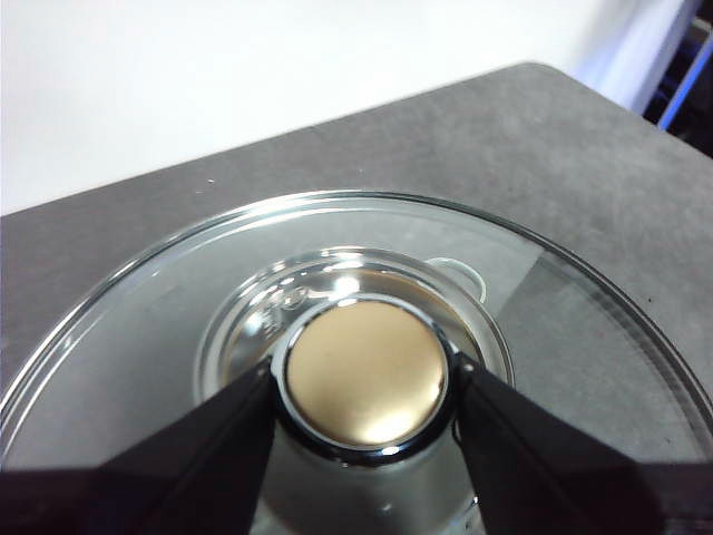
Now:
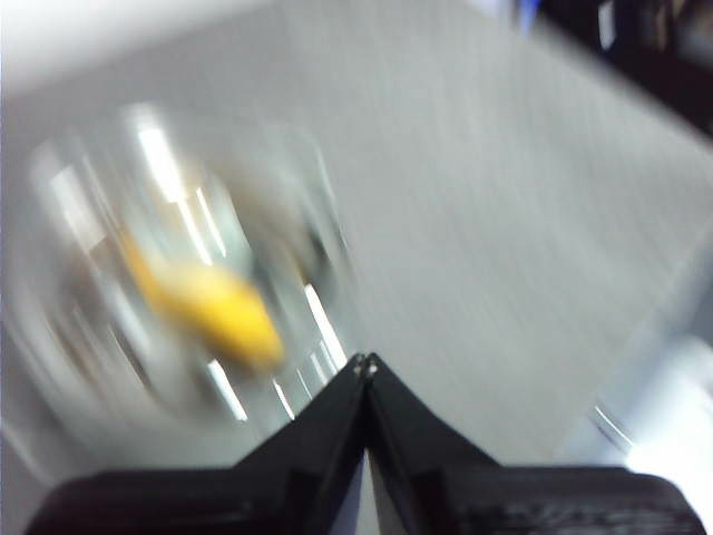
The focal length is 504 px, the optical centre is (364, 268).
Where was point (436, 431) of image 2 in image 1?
on the gripper
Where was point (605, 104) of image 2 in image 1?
out of view
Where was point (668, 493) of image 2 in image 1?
on the gripper
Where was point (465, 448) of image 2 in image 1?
on the gripper
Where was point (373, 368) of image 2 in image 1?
on the gripper
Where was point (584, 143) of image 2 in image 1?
out of view
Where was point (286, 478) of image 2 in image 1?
on the gripper
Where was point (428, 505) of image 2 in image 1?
on the gripper
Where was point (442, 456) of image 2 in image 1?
on the gripper
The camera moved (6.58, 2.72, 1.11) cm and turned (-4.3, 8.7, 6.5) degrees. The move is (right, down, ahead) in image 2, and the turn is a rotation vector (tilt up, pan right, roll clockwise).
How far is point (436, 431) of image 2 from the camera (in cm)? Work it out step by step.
Same point in image 1: it moves with the camera, so can't triangulate
Depth by eye ~ 9.1 cm
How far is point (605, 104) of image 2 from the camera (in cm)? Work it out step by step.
Same point in image 1: out of view, so can't triangulate
Depth by eye ~ 82.6 cm
